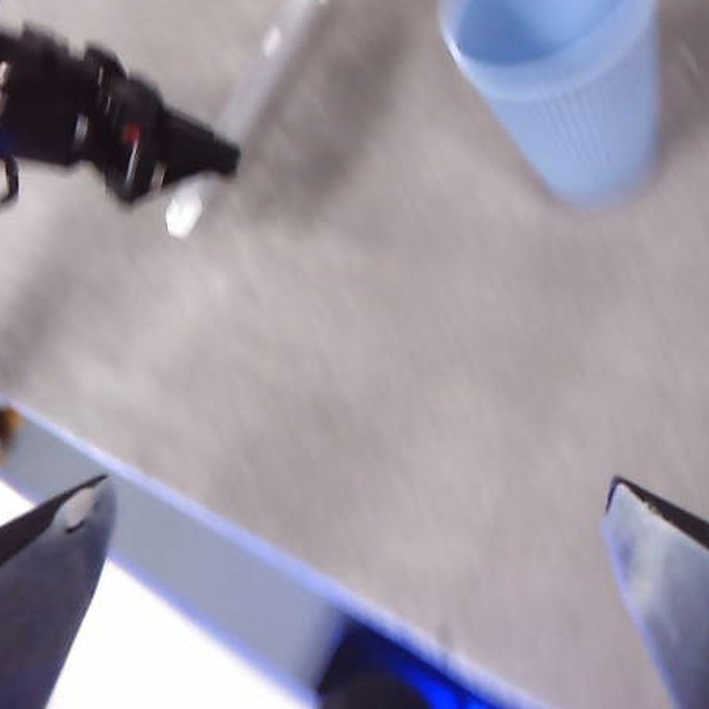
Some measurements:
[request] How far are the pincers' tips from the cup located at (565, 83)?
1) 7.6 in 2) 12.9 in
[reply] 1
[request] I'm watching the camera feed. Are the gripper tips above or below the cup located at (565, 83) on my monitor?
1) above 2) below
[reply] 2
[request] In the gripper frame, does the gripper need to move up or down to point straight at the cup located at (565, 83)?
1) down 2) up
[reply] 2
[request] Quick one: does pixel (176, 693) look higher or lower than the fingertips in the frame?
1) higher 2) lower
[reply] 2
